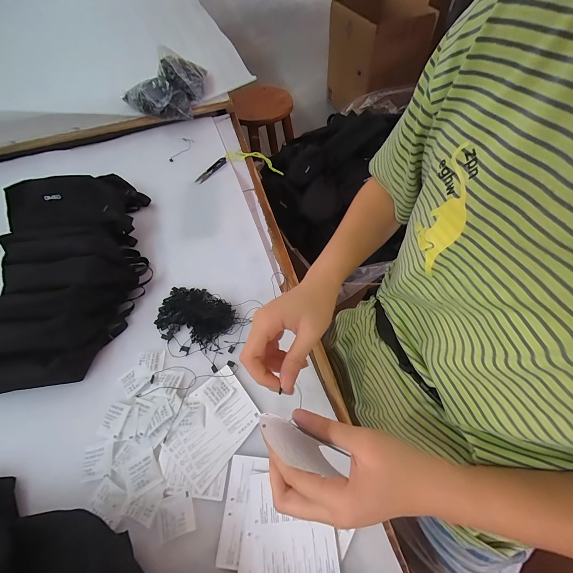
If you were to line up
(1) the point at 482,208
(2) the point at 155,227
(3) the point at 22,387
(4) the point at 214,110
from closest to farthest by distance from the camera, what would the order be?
(1) the point at 482,208
(3) the point at 22,387
(2) the point at 155,227
(4) the point at 214,110

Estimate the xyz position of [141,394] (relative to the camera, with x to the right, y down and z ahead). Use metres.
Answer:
(-0.201, 0.150, 0.379)

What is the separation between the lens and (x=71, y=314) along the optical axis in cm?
38.6

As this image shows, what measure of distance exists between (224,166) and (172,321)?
39.2 centimetres

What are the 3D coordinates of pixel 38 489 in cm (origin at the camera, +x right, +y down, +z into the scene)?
(-30.1, 24.6, 33.3)

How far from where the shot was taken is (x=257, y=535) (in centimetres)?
29.3

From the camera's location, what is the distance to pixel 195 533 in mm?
300

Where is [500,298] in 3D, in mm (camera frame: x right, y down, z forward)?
(157, 9, 201)

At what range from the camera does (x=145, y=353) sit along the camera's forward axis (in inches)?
16.17

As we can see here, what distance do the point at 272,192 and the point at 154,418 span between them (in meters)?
0.610

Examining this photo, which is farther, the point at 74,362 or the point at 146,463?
the point at 74,362

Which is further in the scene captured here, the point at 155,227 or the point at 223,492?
the point at 155,227

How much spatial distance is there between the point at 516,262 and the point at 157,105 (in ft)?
2.618

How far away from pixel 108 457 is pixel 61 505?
0.205 ft

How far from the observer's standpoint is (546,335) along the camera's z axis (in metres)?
0.176

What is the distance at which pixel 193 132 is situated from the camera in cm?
72.0

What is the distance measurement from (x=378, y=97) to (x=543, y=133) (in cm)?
101.4

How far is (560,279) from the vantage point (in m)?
0.172

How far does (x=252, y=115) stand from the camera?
1.098 m

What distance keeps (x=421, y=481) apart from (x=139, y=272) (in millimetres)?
479

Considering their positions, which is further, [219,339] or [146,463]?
[219,339]

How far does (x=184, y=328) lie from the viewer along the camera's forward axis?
1.414ft

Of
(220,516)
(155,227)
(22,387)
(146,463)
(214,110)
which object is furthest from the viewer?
(214,110)
